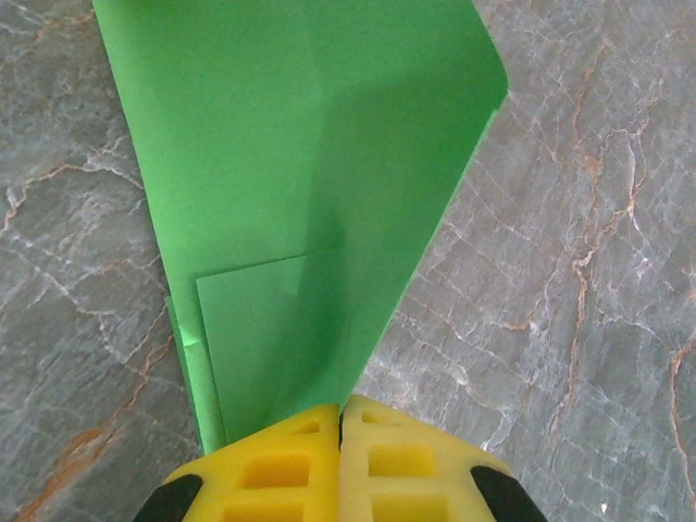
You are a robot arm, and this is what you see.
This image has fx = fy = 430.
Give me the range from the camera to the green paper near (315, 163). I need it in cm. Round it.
About 12 centimeters.
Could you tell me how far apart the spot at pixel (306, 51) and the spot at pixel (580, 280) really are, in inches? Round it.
About 5 inches.
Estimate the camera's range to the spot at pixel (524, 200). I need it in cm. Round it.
About 15 centimeters.
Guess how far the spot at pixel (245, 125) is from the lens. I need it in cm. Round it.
About 11 centimeters.
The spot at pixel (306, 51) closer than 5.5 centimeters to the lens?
Nope.
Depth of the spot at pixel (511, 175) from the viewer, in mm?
About 149 millimeters.
